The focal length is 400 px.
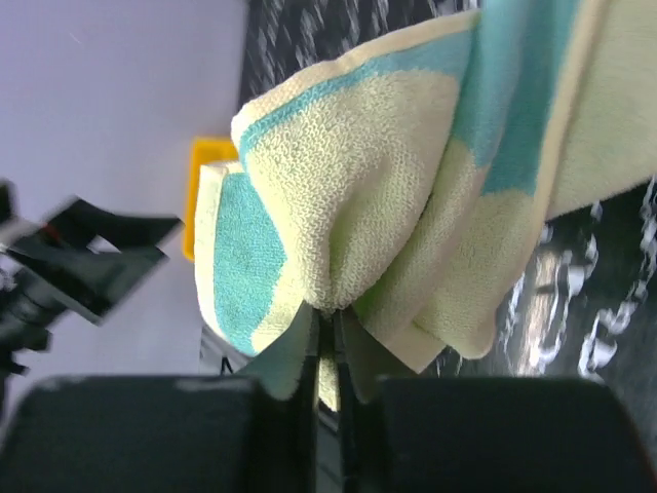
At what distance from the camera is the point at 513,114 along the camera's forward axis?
0.493ft

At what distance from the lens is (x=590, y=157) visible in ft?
0.519

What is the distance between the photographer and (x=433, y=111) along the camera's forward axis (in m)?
0.129

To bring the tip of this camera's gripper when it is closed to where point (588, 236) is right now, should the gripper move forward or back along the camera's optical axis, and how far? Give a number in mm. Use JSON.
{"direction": "forward", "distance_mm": 180}

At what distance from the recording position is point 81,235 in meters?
0.424

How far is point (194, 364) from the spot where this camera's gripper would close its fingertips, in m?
0.894

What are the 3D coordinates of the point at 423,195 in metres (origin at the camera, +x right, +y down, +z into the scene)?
(0.029, -0.018, 0.128)

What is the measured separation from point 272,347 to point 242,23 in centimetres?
91.1

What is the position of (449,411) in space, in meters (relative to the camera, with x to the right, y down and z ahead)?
(0.009, 0.013, 0.032)

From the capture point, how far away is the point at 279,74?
696 mm

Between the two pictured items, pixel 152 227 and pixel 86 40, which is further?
pixel 86 40

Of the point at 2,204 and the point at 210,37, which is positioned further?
the point at 210,37

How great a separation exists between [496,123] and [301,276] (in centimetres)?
8.4

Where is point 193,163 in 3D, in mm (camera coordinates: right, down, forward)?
(-289, -181, 833)

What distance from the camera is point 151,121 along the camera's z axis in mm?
774

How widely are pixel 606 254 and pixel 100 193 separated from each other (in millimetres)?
791

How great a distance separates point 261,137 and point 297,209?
25 millimetres

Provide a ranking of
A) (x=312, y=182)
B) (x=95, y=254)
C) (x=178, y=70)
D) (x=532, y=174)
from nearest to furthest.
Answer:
1. (x=312, y=182)
2. (x=532, y=174)
3. (x=95, y=254)
4. (x=178, y=70)

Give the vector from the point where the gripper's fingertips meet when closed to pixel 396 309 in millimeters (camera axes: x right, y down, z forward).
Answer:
(25, 2, -6)

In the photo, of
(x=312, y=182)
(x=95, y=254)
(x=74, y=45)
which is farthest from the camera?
(x=74, y=45)

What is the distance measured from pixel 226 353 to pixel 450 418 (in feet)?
2.823

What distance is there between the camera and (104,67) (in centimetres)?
70.6

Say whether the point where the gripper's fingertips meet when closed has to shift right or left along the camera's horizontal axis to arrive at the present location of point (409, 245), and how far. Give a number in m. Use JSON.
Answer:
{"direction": "right", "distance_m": 0.028}

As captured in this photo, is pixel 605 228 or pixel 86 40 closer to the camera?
pixel 605 228

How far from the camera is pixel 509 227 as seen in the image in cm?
15.5

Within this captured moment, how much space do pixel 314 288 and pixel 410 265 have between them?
0.122 feet

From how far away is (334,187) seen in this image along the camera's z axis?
119mm
